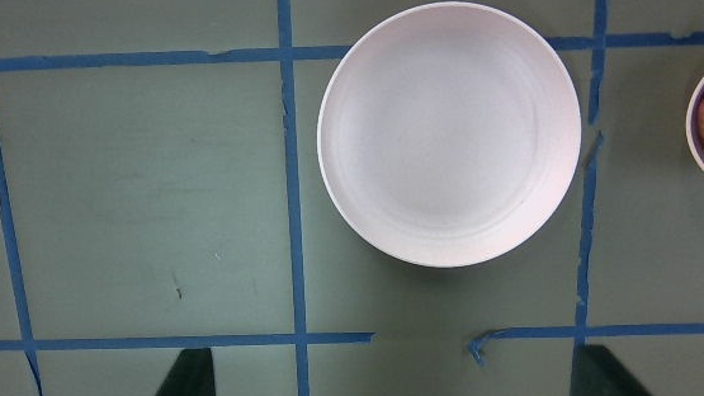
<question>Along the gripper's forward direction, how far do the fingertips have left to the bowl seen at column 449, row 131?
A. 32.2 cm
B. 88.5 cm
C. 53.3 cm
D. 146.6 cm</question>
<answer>A</answer>
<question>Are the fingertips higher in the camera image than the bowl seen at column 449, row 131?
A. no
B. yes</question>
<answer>A</answer>
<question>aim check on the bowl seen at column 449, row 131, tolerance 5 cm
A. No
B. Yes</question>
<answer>A</answer>
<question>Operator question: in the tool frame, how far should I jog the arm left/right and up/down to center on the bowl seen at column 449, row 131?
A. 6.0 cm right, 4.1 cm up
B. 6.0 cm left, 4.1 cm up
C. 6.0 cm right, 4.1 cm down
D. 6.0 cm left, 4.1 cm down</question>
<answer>A</answer>
